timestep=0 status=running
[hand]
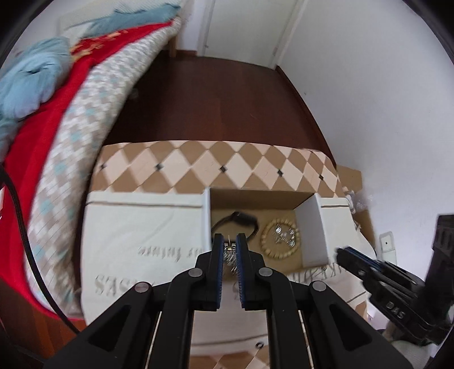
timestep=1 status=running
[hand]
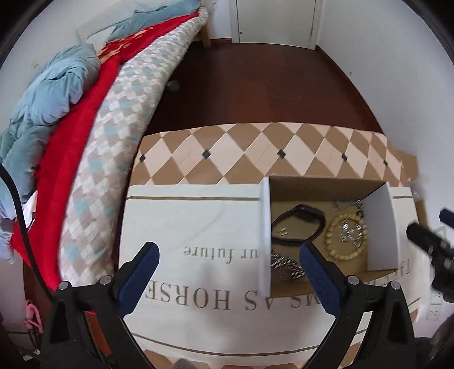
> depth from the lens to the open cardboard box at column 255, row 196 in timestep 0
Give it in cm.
25.5 cm from the camera.
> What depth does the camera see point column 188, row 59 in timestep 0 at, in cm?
139.9 cm from the camera.
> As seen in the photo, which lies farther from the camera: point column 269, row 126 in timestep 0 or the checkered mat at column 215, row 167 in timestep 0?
Point column 269, row 126 in timestep 0, it's more distant.
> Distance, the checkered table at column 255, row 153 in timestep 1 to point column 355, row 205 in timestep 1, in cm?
About 18.4 cm.
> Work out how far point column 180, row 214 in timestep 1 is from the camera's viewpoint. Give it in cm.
Around 24.0 cm.
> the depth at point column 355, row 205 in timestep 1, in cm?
22.0 cm, roughly.
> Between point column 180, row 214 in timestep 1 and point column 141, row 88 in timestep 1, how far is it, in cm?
roughly 40.3 cm
